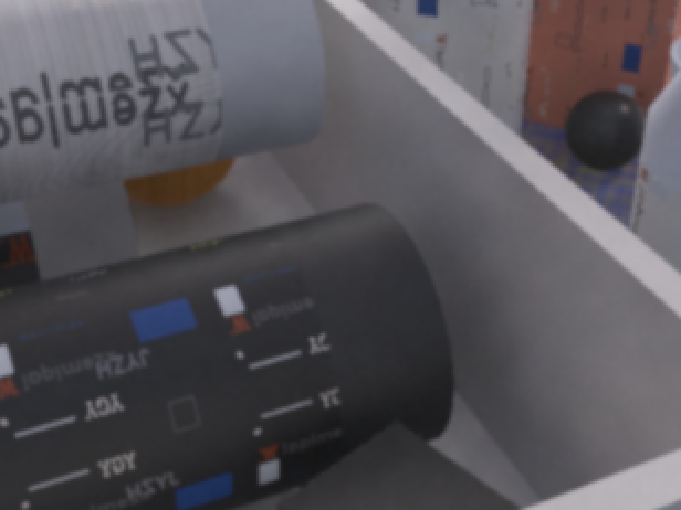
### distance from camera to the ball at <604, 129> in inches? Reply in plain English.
Somewhere near 21.5 inches.

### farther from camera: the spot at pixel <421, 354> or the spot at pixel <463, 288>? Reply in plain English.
The spot at pixel <463, 288> is the farther one.

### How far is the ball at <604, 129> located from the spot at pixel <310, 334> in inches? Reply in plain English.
Looks like 10.6 inches.

